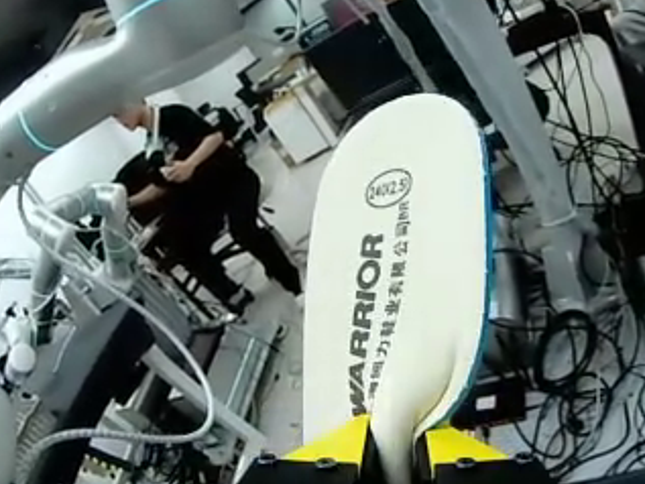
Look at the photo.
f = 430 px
[request] Please tell me the depth of the insole near (405, 255) as seen from the camera. Reply in plain English.
[reply] The camera is separated from the insole near (405, 255) by 136 mm.
[request] Please determine whether the point at (454, 389) is closer to the camera than the point at (643, 165). (Y/N)
[reply] Y
[request] What is the distance between the camera and the point at (395, 367)? Reply in plain English.
[reply] Looking through the camera, the point at (395, 367) is about 123 mm away.
[request] What distance separates the point at (515, 15) from the camera? Reply in plain English.
[reply] The point at (515, 15) has a depth from the camera of 1001 mm.
[request] The point at (127, 391) — depth? Reply in plain English.
[reply] From the viewpoint of this photo, the point at (127, 391) is 1858 mm away.
[request] Give me the depth of the point at (617, 263). Reply in plain English.
[reply] The point at (617, 263) has a depth from the camera of 897 mm.
[request] how about the point at (291, 90), is it farther than 2000 mm from the camera
(Y/N)
[reply] Y
